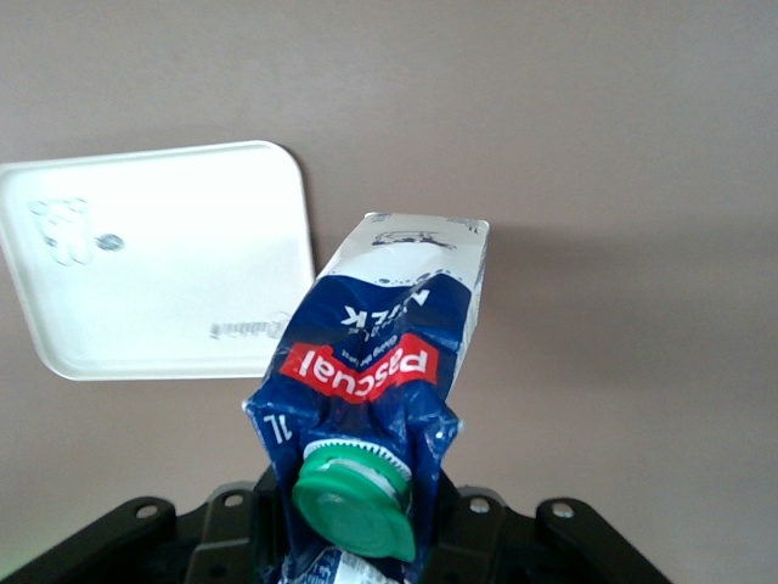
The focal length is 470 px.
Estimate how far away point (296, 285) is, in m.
0.436
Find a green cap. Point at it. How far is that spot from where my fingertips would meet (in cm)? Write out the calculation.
Where the fingertips would meet: at (361, 465), depth ≈ 16.4 cm
Green cap: at (349, 493), depth ≈ 11.2 cm
Forward = object depth − fingertip depth = 11.2 − 16.4 = -5.2 cm
Right of the fingertips ≈ 0.1 cm
Down from the fingertips ≈ -1.2 cm
Straight-line distance = √(forward² + right² + down²) = √((-5.2)² + 0.1² + (-1.2)²) = 5.3 cm
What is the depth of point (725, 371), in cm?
41.5
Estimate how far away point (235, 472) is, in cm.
51.8
